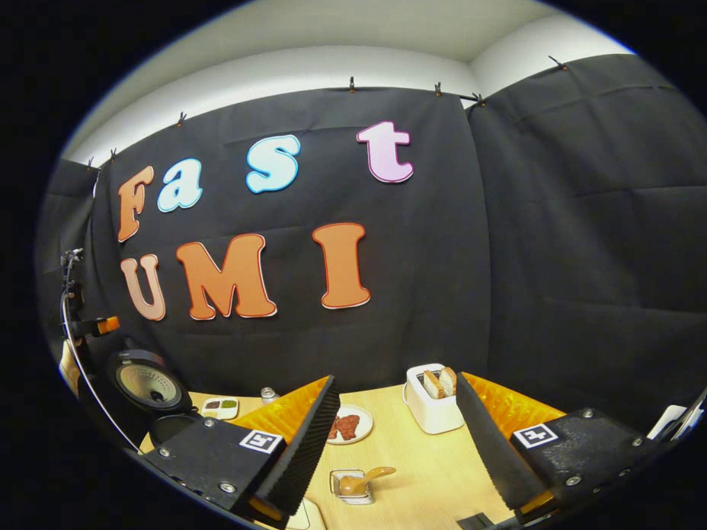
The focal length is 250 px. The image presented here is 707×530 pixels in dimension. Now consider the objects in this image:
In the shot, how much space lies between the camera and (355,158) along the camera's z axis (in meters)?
0.74

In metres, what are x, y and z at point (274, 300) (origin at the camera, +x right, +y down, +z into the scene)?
(-0.258, 0.127, 0.762)

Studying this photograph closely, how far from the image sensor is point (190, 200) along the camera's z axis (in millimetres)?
702

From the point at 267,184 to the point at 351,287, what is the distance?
0.47 meters

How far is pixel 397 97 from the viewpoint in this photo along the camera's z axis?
0.72 meters

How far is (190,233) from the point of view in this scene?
2.336 feet

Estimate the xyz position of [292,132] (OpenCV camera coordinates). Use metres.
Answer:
(-0.226, -0.506, 0.709)

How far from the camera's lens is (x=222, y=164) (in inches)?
27.58

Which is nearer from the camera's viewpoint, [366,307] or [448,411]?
[448,411]

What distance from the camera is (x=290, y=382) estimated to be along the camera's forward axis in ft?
2.64

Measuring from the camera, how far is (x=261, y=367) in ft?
2.59

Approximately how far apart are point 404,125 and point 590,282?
860 mm

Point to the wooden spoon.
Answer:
(359, 483)

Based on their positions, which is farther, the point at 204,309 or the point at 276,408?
the point at 204,309

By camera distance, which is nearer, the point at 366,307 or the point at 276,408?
the point at 276,408

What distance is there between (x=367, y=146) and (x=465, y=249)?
1.760 feet

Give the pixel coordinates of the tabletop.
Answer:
[428,467]

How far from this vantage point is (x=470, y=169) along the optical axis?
788mm

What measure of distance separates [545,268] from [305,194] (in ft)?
2.62
